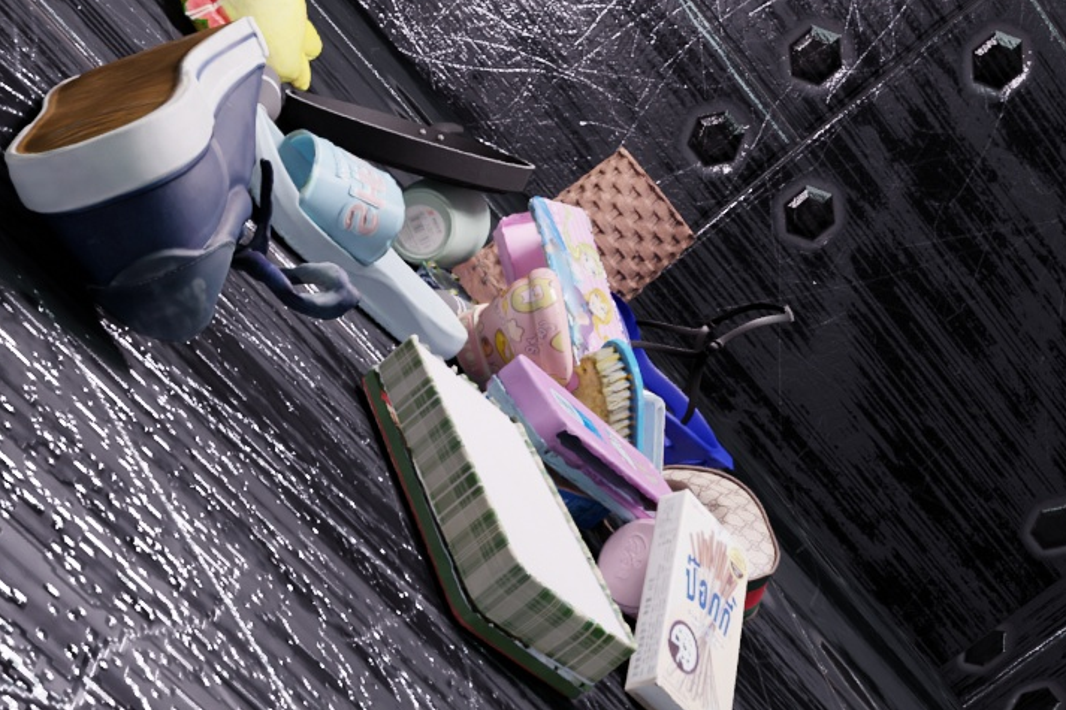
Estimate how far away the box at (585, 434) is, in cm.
95.5
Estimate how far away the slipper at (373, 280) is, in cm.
94.1
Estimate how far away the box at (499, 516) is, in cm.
75.0
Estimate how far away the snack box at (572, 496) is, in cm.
99.1
